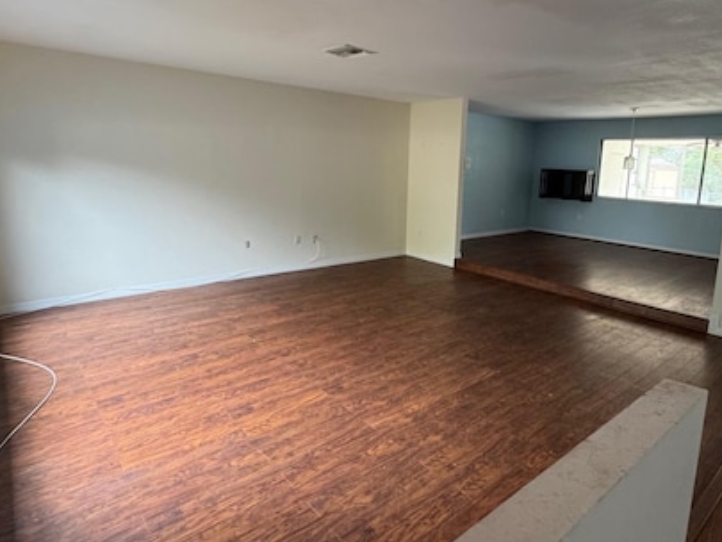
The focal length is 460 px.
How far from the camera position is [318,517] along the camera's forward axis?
2072 mm

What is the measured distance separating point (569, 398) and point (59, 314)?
439cm

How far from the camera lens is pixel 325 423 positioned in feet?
9.02

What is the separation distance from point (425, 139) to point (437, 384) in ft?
14.5

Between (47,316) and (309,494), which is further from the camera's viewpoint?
(47,316)

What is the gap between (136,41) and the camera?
3693 millimetres

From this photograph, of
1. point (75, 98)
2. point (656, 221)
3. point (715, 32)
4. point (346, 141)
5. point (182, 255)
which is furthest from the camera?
point (656, 221)

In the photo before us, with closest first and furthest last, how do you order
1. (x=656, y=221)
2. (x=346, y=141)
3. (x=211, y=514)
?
(x=211, y=514)
(x=346, y=141)
(x=656, y=221)

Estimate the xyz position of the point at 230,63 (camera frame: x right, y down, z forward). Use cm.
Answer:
(-122, -200, 435)

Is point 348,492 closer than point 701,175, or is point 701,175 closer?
point 348,492

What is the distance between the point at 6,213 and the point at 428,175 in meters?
4.85

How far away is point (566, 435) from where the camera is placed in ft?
8.40

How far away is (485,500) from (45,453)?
2199 millimetres

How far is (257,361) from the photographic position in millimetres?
3550

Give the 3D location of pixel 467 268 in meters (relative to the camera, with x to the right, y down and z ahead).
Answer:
(1.53, -0.05, 6.26)

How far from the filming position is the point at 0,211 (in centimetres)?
425

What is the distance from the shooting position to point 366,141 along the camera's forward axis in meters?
6.41

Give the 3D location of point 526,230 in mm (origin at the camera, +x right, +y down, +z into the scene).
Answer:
(3491, -850, 9117)

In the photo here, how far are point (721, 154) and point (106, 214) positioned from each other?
848 cm

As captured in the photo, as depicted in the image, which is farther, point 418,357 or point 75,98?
point 75,98

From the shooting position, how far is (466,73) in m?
4.26

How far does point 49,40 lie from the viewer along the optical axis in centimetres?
385

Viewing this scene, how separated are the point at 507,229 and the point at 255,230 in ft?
17.5
